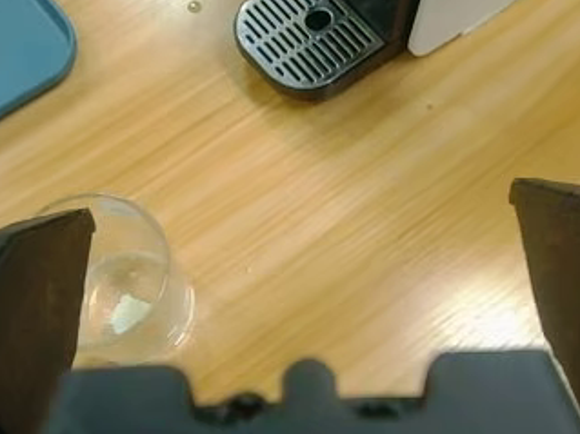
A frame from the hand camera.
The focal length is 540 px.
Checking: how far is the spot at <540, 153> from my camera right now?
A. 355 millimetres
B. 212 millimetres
A
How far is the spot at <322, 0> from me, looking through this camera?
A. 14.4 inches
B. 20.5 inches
A
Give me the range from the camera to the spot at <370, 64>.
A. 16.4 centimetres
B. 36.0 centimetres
B
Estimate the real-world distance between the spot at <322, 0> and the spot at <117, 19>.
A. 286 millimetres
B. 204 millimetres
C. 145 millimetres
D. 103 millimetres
C
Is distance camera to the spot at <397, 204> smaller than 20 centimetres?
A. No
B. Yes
A
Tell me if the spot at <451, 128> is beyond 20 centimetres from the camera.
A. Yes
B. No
A
